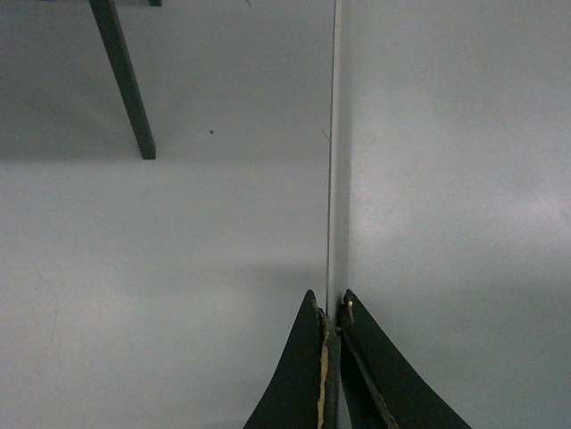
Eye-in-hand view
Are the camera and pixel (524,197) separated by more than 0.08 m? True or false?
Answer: True.
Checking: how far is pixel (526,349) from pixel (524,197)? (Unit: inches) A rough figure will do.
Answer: 2 in.
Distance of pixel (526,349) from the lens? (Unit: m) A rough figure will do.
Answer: 0.11 m.
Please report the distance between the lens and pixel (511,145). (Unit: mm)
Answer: 118 mm.
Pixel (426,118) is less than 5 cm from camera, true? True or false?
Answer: False.
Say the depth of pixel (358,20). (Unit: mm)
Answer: 124 mm.
